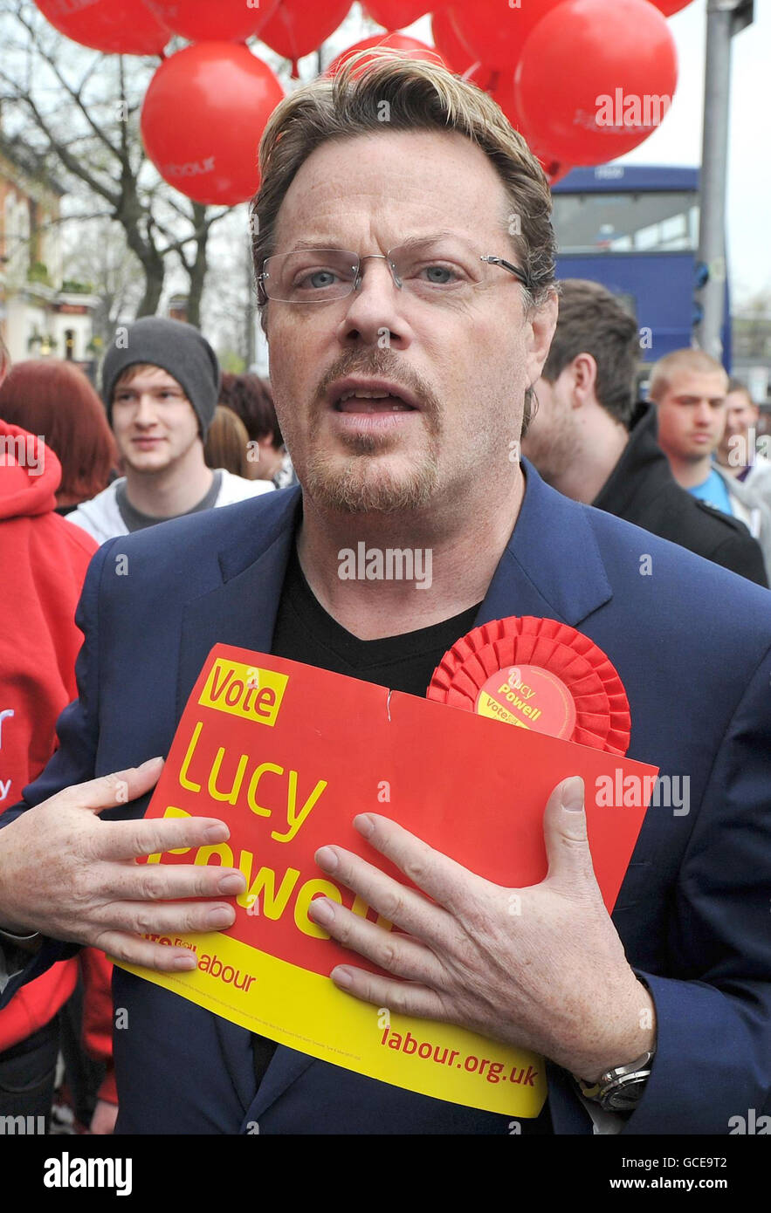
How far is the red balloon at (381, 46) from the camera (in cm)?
188.2
